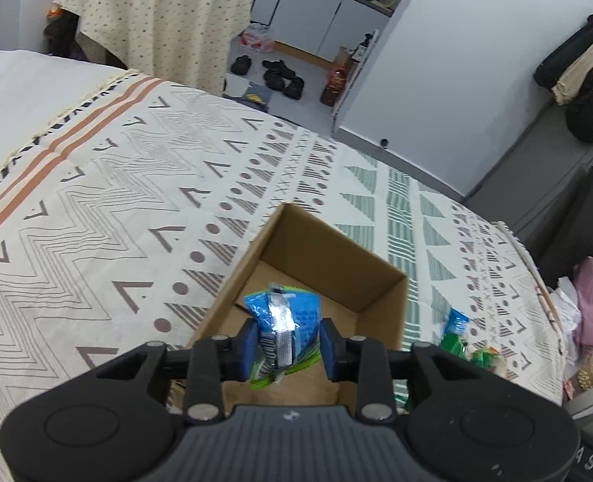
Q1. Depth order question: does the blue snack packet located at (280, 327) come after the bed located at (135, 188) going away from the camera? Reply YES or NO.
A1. NO

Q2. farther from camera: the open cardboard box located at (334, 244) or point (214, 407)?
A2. Of the open cardboard box located at (334, 244) and point (214, 407), the one sitting further away is the open cardboard box located at (334, 244).

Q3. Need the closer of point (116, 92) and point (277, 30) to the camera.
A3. Looking at point (116, 92) and point (277, 30), what sits nearer the lens is point (116, 92).

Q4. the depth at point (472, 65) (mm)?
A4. Point (472, 65) sits 1078 millimetres from the camera.

